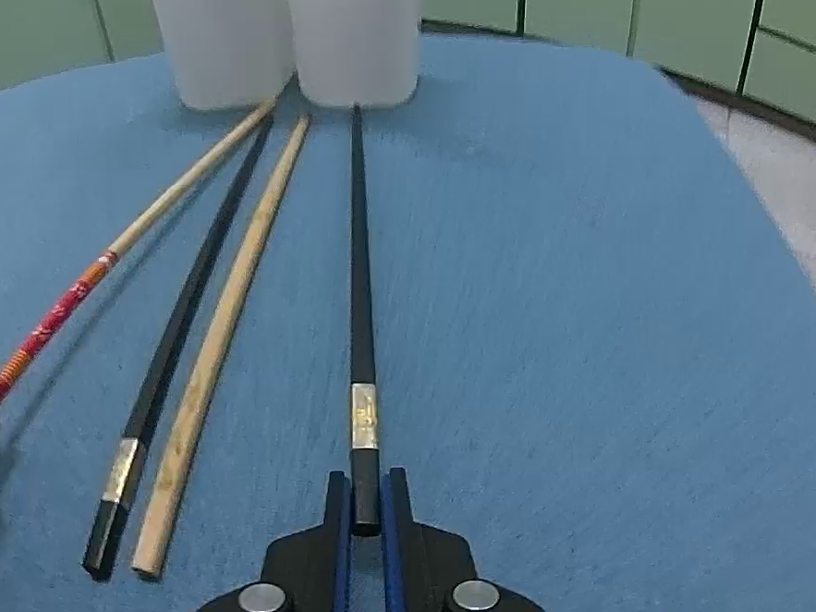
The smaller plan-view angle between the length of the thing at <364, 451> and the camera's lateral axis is 86 degrees.
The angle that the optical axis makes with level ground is 45 degrees.
